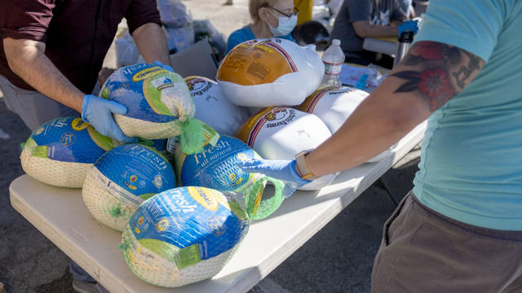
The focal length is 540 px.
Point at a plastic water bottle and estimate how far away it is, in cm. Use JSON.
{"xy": [333, 64], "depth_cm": 205.5}
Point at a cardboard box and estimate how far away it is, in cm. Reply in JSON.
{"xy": [196, 61], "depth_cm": 259.1}
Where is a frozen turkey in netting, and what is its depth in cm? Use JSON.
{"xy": [183, 235], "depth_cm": 131.0}
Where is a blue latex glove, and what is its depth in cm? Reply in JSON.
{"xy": [276, 171], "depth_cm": 139.7}
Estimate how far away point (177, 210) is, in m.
1.336
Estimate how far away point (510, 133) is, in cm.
122.2
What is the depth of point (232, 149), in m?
1.564
